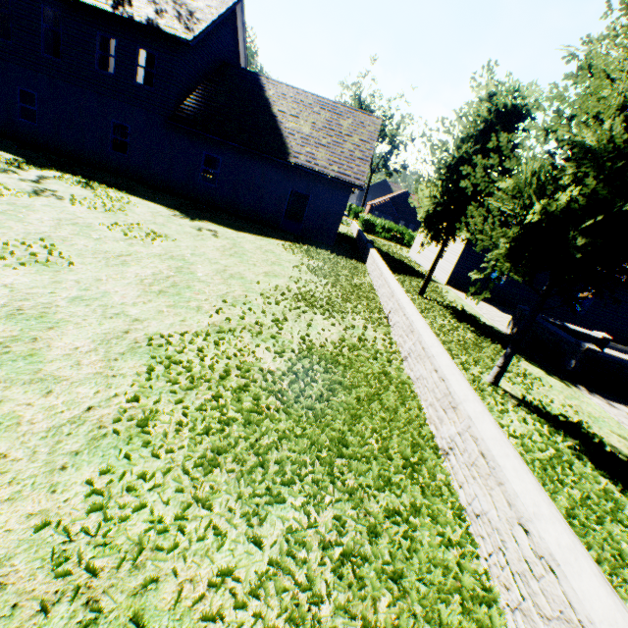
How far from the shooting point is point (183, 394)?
3.60 meters

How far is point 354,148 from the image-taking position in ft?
58.5

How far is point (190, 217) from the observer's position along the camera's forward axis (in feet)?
42.0

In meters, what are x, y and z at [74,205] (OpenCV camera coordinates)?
(-6.88, -3.11, 9.01)

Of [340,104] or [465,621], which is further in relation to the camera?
[340,104]

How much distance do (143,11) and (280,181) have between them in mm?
10056

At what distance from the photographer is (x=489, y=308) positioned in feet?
51.3

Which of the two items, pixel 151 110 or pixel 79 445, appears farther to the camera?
pixel 151 110

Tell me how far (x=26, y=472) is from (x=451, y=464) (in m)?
4.09

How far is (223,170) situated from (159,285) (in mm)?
13145

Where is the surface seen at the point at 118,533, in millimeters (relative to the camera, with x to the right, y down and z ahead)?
(-1364, 1528, 2188)

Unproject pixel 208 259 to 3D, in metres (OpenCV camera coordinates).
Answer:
(-2.84, -1.47, 8.47)

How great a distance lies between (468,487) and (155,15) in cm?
2232

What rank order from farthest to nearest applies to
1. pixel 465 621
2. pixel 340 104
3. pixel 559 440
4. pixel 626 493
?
pixel 340 104 > pixel 559 440 > pixel 626 493 > pixel 465 621

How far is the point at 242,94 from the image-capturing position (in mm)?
18234

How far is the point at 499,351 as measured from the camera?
362 inches

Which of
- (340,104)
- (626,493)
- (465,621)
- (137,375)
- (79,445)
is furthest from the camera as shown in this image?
(340,104)

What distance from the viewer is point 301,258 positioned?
12.0m

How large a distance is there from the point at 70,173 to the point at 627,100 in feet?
56.8

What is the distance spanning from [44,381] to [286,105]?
66.2 feet

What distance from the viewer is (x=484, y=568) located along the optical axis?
2.73m

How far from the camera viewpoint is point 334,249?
55.5ft

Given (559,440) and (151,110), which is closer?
(559,440)
